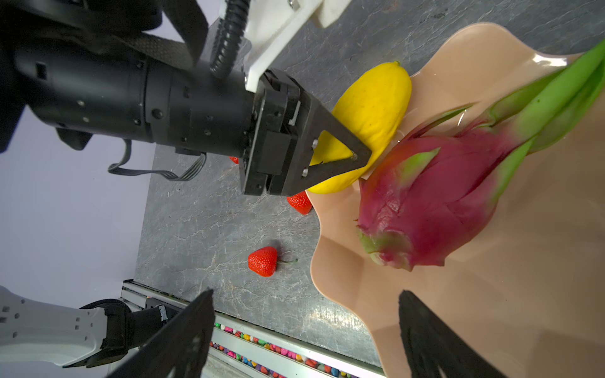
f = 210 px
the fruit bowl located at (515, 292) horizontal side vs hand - right
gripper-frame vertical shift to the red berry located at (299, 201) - down 2in
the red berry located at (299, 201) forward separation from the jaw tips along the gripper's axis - 7in
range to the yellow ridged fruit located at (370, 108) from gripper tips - 6in
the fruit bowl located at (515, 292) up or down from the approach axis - down
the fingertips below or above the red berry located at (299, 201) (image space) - below
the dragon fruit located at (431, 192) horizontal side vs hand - right
